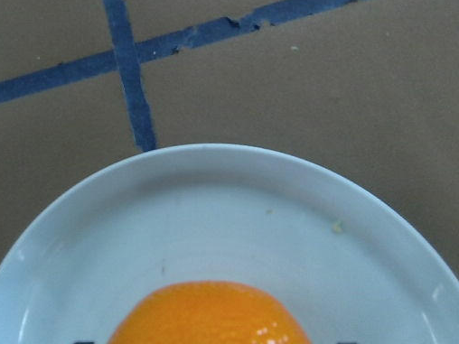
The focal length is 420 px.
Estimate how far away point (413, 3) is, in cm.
17.0
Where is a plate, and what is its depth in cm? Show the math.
Pixel: (260, 218)
Edges: (14, 244), (427, 244)
Size in the image = 427 − 14 = 413 px
Actual size ≈ 14.9 cm
Depth = focal length × actual size / size in the image = 420 × 14.9 / 413 = 15.2 cm
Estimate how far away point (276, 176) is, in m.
0.157
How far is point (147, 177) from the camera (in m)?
0.165
